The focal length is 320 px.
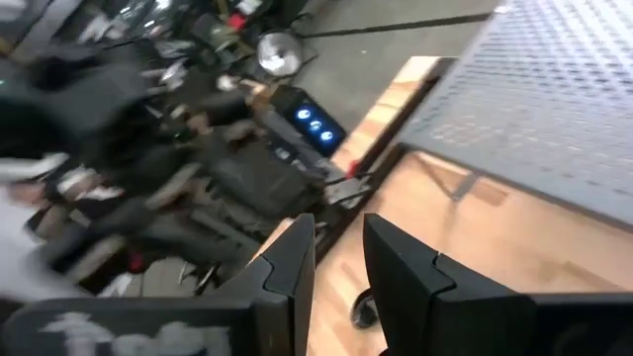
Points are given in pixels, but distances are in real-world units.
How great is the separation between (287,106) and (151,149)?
193.1 centimetres

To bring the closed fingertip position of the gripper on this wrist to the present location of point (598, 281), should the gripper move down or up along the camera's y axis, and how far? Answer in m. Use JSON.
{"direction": "down", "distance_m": 0.084}

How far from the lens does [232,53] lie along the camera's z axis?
3962 mm

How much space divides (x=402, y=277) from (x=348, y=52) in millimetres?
3284

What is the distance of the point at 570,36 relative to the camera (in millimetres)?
299

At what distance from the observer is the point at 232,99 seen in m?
0.265

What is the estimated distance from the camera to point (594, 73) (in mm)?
262

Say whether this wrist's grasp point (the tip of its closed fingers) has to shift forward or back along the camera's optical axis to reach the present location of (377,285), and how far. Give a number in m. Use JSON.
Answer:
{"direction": "back", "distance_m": 0.018}

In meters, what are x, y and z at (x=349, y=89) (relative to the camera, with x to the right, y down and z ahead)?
(0.289, -0.717, 2.687)

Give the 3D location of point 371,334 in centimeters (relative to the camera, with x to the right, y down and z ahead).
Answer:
(7.8, 21.9, 43.9)

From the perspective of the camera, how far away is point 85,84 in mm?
196

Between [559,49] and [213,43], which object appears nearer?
[559,49]

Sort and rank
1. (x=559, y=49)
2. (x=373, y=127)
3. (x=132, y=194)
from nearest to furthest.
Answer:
(x=132, y=194)
(x=559, y=49)
(x=373, y=127)

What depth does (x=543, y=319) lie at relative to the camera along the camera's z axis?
36 millimetres

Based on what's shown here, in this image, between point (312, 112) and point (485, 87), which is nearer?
point (485, 87)

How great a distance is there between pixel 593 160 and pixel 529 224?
6.90 inches

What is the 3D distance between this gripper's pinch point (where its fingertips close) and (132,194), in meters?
0.174

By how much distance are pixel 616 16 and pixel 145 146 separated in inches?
15.87

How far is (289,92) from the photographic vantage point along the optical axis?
7.322 ft

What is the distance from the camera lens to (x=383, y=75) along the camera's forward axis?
2.436 m

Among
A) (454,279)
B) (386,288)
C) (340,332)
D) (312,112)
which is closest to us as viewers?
(454,279)

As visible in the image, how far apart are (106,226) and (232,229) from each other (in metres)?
1.486

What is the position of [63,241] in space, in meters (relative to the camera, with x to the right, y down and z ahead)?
(-0.153, 0.041, 0.193)

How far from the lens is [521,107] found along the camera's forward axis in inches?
11.49

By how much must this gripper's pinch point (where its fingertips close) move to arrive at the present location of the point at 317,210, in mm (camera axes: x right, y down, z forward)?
(-5, 42, 453)

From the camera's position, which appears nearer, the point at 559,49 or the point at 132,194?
the point at 132,194

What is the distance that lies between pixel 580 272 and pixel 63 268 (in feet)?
1.449
